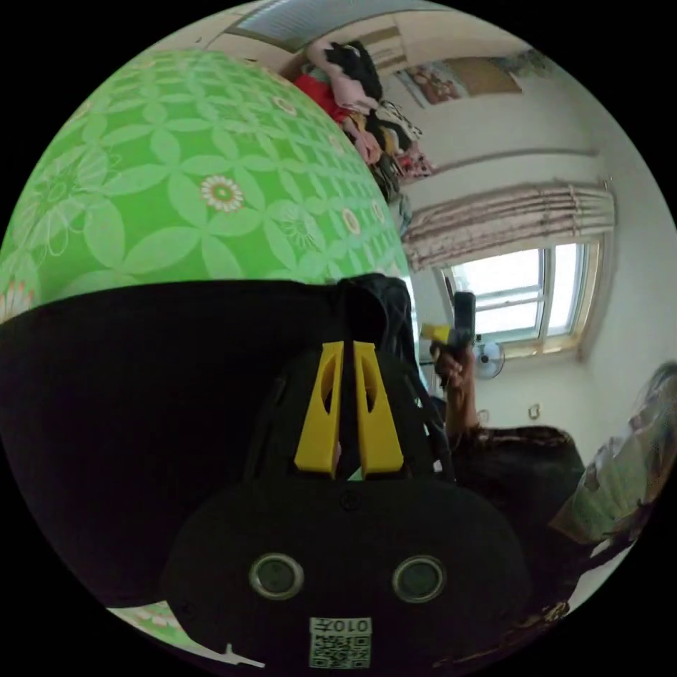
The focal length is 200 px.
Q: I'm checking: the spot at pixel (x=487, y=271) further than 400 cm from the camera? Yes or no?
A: No.
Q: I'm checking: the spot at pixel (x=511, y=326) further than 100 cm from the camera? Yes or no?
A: Yes.
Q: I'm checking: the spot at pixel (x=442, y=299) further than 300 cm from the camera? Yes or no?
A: No.
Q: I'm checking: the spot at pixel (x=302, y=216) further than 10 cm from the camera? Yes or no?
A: Yes.
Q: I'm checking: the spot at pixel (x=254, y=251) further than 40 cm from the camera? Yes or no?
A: No.
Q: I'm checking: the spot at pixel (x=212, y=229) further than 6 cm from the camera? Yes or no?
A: Yes.
